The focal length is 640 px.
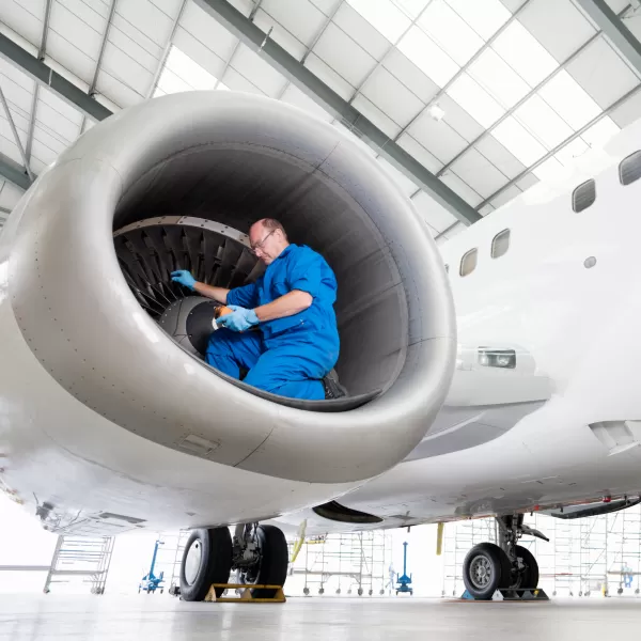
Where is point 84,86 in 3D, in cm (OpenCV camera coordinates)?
(-451, -449, 1234)

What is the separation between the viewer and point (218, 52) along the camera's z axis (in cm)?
1091

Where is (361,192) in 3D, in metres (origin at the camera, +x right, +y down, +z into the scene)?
(0.14, -0.43, 2.18)

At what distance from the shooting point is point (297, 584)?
20219 millimetres

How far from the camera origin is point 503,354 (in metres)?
3.42

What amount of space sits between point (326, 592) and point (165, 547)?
16.8ft

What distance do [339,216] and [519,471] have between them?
248 centimetres

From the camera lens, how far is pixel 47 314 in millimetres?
1408

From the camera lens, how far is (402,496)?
184 inches

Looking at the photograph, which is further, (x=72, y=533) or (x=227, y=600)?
(x=227, y=600)

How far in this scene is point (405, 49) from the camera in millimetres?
10047

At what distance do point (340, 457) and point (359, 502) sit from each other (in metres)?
3.36

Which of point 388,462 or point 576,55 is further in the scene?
point 576,55

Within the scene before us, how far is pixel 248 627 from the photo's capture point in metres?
2.04

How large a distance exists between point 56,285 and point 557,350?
265 cm

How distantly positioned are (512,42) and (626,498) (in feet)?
22.5

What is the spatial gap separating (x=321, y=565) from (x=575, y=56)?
17.4 metres

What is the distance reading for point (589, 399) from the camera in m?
3.25

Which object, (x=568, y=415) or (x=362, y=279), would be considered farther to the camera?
(x=568, y=415)

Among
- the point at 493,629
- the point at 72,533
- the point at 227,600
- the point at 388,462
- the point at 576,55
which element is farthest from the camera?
the point at 576,55

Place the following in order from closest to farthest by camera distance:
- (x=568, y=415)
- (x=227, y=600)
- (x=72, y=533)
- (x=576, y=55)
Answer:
(x=72, y=533), (x=568, y=415), (x=227, y=600), (x=576, y=55)

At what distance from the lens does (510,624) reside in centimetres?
262

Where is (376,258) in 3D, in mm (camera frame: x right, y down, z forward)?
(197, -220, 2264)
